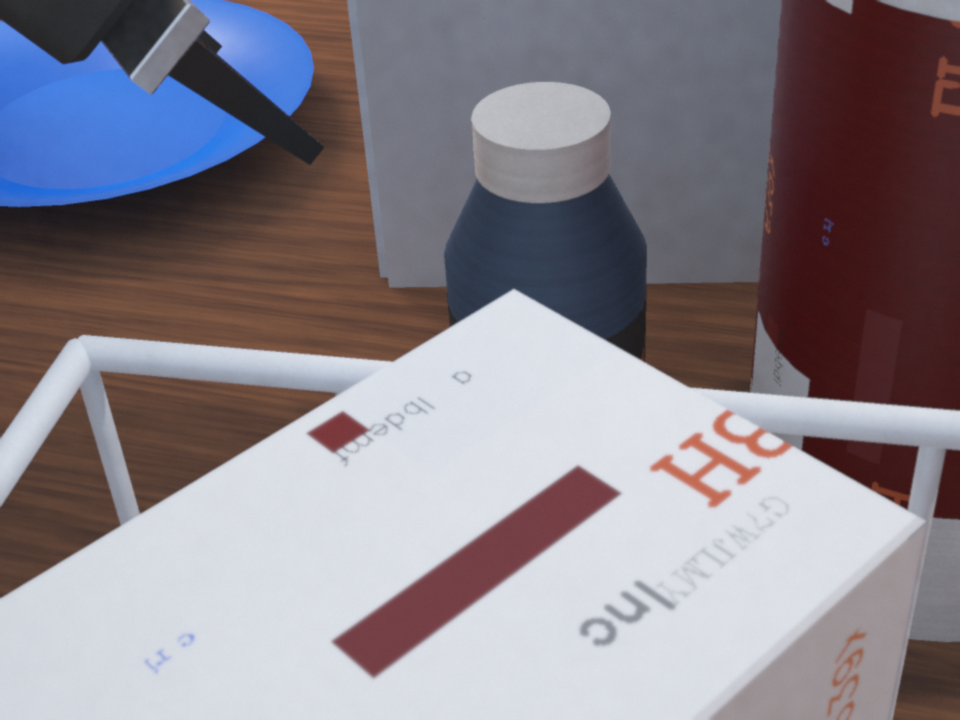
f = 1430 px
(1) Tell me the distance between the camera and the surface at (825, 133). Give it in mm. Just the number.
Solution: 277
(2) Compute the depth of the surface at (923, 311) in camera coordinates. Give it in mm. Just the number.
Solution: 281
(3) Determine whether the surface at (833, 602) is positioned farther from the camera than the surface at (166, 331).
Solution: No.
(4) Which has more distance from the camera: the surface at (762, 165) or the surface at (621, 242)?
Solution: surface at (762, 165)
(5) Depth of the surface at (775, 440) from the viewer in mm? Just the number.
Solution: 167
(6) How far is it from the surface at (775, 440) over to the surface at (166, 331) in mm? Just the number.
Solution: 312
